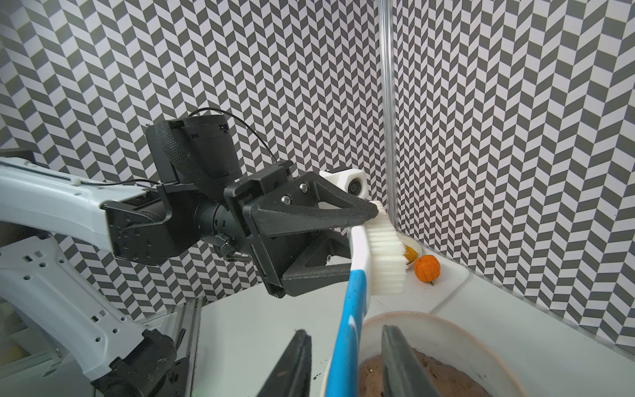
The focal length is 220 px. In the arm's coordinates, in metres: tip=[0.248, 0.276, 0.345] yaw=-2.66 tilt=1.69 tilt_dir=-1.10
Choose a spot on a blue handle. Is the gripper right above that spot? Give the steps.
Blue handle: pixel (351, 330)
Going straight down, the gripper lands at: (343, 334)
Error right in the picture ≈ 0.003 m
Error up in the picture ≈ -0.009 m
Picture right, in the arm's axes = (cos(yaw), sin(yaw)) = (cos(-2.66), sin(-2.66)) = (-0.886, -0.463)
Picture up, in the arm's axes = (-sin(yaw), cos(yaw)) = (0.463, -0.886)
Move = error right × picture right + error up × picture up = 0.003 × (-0.886, -0.463) + (-0.009) × (0.463, -0.886) = (-0.007, 0.007) m
New position = tip + move = (0.248, 0.276) + (-0.007, 0.007) = (0.241, 0.283) m
Distance to move = √((-0.007)² + 0.007²) = 0.010 m
Lined up (within 0.02 m)? 0.010 < 0.02, so yes
